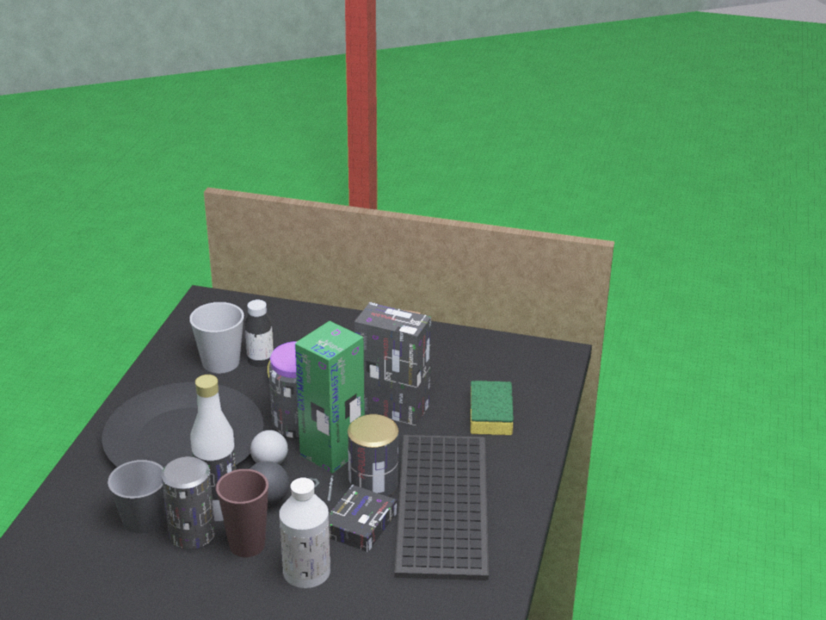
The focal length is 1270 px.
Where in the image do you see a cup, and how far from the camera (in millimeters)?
(244,510), 1737 millimeters

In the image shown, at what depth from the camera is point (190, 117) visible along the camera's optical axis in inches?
196.07

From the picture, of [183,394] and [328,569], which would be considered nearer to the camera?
[328,569]

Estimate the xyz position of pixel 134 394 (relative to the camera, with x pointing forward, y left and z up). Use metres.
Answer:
(2.112, 0.462, -0.141)

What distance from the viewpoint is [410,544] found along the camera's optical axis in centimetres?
179.8

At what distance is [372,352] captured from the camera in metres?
2.00

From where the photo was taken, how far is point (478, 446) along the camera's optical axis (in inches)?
78.00

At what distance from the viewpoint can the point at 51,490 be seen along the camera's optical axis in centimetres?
191.2

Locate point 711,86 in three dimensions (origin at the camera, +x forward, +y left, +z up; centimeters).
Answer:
(528.2, -123.7, 92.7)

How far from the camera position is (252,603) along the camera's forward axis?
1725 mm

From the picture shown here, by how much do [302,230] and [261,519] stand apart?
0.78m

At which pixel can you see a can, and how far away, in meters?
(373, 454), 1.847 meters

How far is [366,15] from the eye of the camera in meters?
3.57

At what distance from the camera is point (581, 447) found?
2.52m

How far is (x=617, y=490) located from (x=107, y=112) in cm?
279.6

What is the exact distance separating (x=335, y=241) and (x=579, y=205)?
2146 mm

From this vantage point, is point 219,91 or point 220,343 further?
point 219,91

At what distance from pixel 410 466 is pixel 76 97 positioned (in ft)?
11.91

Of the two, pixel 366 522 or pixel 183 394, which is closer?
pixel 366 522
